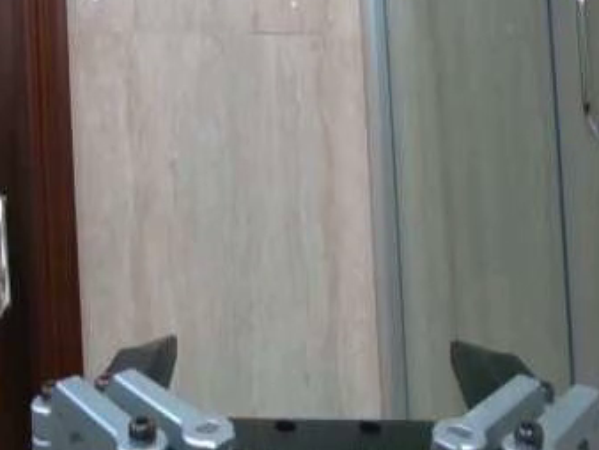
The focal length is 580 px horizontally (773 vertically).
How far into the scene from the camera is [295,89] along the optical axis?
0.965 metres

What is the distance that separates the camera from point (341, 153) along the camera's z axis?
0.998 metres

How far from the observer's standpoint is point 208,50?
907 mm

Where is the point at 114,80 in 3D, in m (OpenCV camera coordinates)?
(-0.282, -0.164, 0.852)

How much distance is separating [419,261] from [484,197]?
0.576 ft

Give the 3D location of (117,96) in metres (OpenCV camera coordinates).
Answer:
(-0.277, -0.146, 0.855)

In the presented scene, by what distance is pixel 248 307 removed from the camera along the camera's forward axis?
936 mm

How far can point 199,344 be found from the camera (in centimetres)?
90.6

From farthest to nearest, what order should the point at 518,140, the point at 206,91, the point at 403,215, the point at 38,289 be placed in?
the point at 403,215 → the point at 206,91 → the point at 38,289 → the point at 518,140

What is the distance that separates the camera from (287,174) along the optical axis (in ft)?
3.151

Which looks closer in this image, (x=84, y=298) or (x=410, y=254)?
(x=84, y=298)

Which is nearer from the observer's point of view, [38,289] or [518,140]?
[518,140]

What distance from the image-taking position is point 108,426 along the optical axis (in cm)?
14.4

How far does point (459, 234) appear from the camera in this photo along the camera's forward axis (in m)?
0.871

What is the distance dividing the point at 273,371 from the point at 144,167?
322 mm

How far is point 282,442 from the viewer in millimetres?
140

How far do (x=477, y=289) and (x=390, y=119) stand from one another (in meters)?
0.279

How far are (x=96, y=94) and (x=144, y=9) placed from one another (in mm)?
125

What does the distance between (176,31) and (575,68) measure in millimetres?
568

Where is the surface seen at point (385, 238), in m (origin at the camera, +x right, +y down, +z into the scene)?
(0.145, 0.016, 0.997)

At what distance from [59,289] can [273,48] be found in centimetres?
43.8

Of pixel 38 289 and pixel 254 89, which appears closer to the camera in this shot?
pixel 38 289

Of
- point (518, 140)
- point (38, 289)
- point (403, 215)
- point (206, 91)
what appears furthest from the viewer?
point (403, 215)
